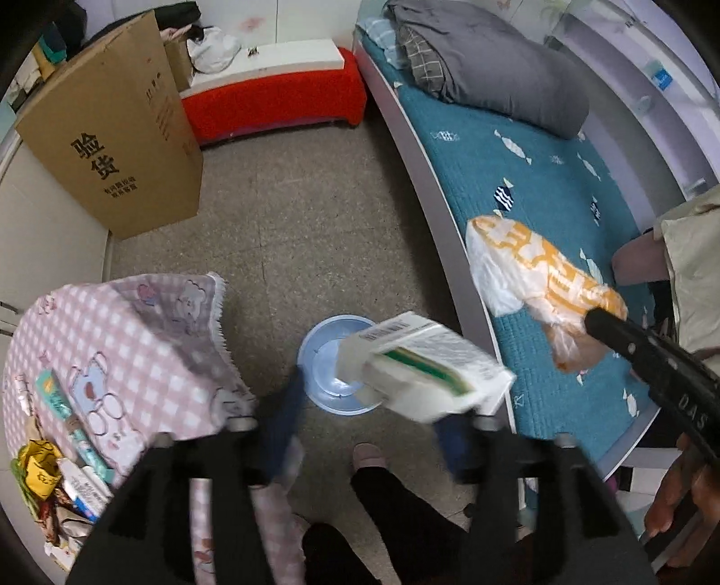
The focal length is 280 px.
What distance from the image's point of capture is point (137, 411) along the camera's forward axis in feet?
0.588

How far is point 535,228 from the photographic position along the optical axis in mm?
656

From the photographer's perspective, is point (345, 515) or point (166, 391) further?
point (345, 515)

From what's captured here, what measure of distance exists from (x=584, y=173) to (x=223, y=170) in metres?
1.598

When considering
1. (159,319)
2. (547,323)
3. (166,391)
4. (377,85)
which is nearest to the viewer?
(547,323)

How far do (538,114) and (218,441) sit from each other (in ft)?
4.148

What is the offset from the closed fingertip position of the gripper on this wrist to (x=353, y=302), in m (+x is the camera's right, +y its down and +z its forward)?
(-0.030, -0.037, 0.830)

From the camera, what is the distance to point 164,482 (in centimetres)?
4.7

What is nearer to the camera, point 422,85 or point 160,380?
point 160,380

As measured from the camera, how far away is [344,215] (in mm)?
1044

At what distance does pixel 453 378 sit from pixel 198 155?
4.295ft

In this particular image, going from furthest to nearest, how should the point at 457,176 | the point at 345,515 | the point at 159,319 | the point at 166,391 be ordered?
the point at 345,515
the point at 457,176
the point at 159,319
the point at 166,391

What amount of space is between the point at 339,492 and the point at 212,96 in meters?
1.534

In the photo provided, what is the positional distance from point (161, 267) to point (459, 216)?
1.057 meters

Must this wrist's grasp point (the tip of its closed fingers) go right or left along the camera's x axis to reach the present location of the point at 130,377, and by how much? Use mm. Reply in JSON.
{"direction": "left", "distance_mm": 216}

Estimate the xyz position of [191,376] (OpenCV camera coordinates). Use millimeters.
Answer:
(-146, 63, 200)

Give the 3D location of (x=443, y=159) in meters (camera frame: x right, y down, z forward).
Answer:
(0.220, -0.390, 0.662)

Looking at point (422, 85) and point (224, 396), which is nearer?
point (224, 396)

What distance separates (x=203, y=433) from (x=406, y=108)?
3.123ft

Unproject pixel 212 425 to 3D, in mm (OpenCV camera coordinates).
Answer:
(-124, 101, 190)

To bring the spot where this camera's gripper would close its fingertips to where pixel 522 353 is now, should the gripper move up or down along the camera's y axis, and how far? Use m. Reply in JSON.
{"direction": "down", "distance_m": 0.079}

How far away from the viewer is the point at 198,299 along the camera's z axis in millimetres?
417

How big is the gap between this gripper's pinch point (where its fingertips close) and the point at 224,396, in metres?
0.156

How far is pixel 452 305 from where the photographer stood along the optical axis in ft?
3.318

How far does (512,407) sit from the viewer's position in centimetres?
53.5

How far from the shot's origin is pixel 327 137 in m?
1.139

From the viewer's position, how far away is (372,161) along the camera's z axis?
1137 mm
